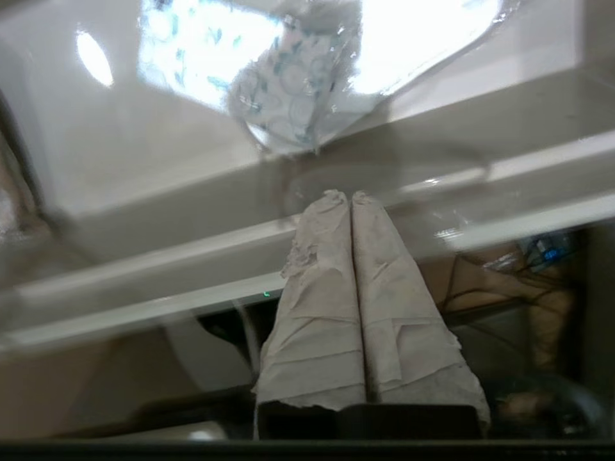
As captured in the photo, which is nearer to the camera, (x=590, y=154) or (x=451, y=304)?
(x=590, y=154)

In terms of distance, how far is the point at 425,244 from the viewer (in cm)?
30.7

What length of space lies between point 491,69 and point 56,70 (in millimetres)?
473

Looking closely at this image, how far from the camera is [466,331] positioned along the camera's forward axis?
113.7 cm

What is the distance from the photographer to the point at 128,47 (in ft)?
1.446

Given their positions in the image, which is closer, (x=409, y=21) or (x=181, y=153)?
(x=409, y=21)

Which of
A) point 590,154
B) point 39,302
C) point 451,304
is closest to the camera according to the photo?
point 590,154

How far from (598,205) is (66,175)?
22.75 inches

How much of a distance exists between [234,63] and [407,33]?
15.9 cm

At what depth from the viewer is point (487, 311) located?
3.670ft

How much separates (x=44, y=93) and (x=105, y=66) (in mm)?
88

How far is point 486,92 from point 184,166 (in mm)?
359

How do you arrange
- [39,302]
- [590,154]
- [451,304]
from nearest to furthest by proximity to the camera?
[590,154] < [39,302] < [451,304]

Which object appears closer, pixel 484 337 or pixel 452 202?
pixel 452 202

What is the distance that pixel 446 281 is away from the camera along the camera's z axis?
1111mm

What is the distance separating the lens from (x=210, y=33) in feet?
1.233

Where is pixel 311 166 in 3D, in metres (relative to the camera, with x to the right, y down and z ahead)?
(0.006, -0.072, 0.462)

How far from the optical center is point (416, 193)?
355 mm

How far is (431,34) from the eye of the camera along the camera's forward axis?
1.219 ft

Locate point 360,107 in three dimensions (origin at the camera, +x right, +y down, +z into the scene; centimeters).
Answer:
(5.2, -11.9, 40.0)

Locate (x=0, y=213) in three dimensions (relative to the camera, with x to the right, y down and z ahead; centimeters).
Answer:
(-37.7, -2.1, 50.7)

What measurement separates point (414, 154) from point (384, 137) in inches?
2.10

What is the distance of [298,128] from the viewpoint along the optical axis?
0.388 meters
